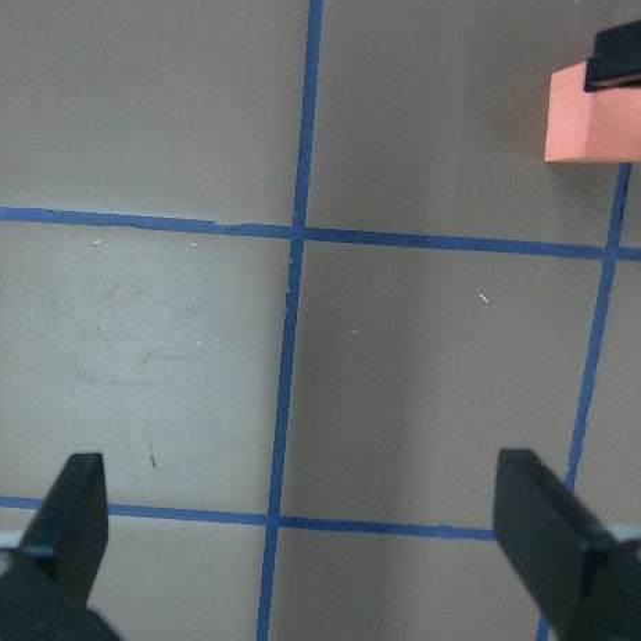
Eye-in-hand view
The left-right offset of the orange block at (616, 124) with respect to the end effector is 0.219m right.
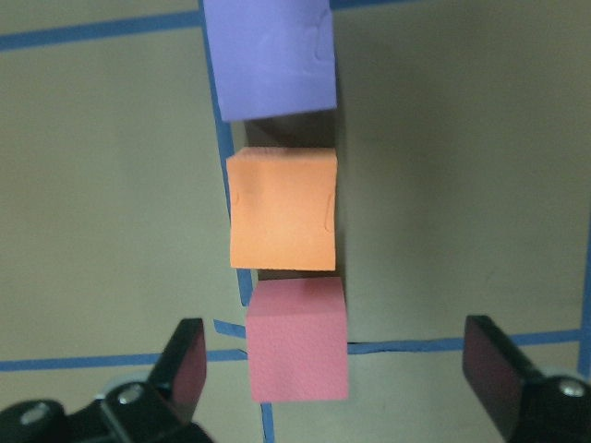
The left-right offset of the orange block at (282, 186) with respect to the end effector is 0.024m left.
